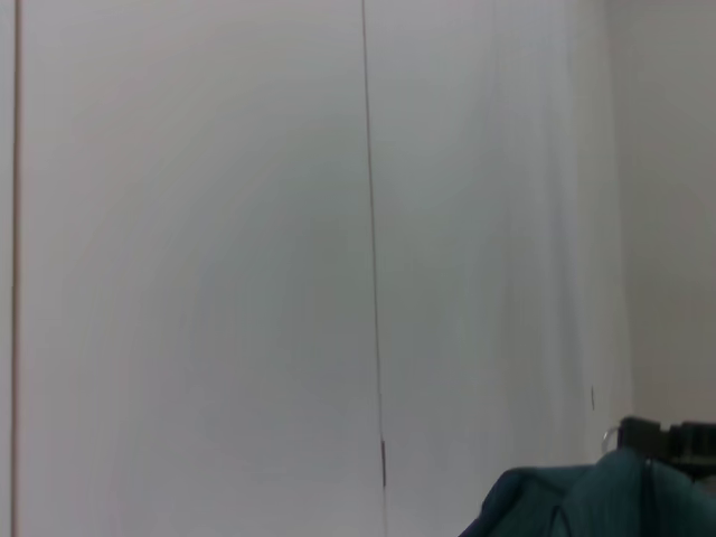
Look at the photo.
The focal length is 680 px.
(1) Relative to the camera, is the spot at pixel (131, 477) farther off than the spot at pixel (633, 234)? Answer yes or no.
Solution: No.
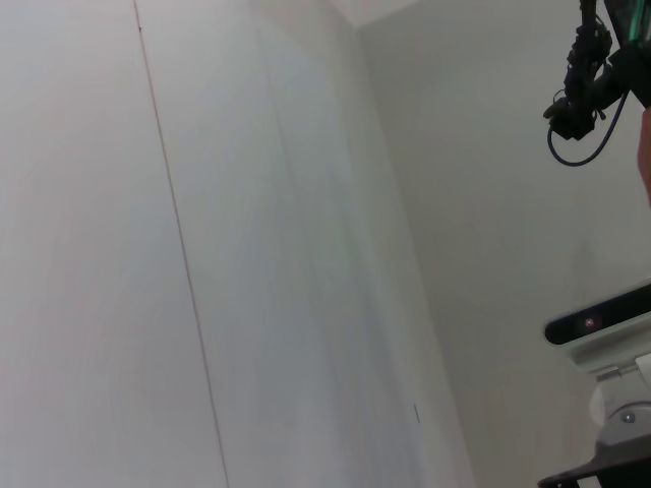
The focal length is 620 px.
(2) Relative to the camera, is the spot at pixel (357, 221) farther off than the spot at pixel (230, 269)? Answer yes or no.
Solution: Yes.
